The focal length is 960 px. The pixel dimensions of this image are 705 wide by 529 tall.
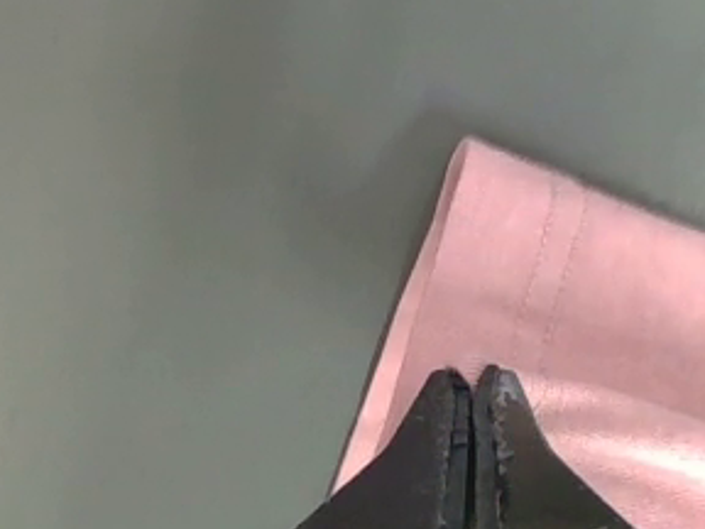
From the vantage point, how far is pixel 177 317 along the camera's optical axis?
0.21 m

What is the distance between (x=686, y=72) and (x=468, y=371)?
0.08 metres

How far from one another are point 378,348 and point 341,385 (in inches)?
0.46

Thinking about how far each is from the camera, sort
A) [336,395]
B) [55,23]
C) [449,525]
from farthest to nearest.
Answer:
[336,395] → [55,23] → [449,525]

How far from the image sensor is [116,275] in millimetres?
204

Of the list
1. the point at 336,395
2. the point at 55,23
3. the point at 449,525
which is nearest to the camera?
the point at 449,525

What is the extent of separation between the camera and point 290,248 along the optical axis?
0.664ft

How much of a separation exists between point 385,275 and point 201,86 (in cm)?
5.3

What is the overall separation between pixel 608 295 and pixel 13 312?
124 mm

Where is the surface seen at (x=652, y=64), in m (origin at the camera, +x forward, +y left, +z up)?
(0.192, -0.062, 0.041)

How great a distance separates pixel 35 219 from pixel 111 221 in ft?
0.05

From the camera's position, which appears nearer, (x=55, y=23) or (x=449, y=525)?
(x=449, y=525)

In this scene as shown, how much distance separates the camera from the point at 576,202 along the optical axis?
0.20 metres

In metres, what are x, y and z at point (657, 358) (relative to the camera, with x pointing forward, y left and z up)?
(0.200, -0.066, -0.020)

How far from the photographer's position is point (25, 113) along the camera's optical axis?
0.639 feet

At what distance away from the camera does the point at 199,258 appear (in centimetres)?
20.3

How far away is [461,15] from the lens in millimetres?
190

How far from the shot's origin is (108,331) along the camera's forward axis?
20.7 cm

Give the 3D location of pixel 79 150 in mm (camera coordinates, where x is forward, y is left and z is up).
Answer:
(197, 53, 22)

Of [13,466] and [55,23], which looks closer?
[55,23]

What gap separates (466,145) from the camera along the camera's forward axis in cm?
19.6

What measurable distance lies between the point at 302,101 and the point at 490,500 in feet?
0.39

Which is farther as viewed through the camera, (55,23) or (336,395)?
(336,395)
